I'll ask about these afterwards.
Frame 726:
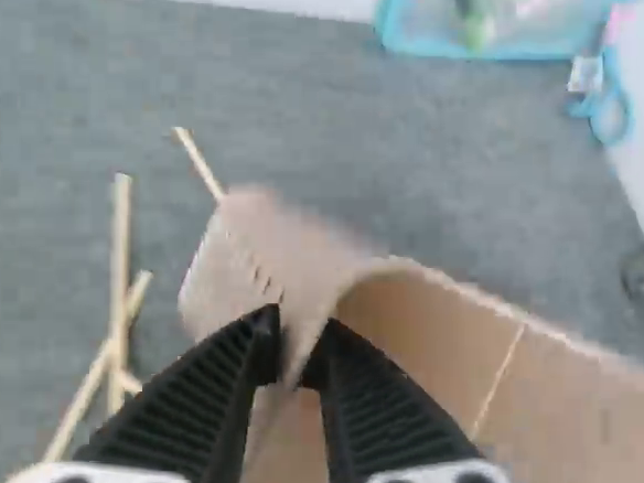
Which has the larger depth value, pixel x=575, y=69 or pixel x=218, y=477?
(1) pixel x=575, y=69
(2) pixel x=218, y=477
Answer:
(1) pixel x=575, y=69
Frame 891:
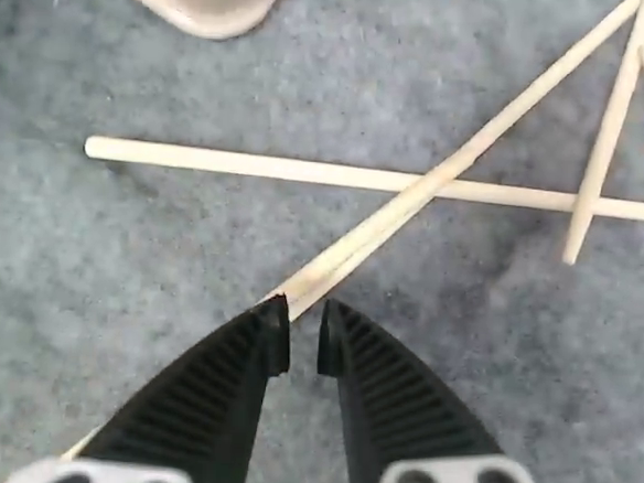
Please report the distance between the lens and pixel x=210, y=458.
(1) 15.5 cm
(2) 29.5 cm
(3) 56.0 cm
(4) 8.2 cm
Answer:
(4) 8.2 cm
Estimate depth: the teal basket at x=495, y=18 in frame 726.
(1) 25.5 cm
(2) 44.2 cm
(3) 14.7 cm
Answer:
(2) 44.2 cm
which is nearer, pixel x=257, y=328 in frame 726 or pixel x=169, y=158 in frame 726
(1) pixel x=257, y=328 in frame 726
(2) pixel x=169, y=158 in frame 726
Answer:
(1) pixel x=257, y=328 in frame 726
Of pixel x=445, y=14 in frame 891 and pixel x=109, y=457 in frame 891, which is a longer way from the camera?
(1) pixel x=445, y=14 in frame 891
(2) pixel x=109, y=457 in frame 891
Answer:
(1) pixel x=445, y=14 in frame 891
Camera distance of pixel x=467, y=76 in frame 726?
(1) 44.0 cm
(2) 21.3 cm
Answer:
(1) 44.0 cm
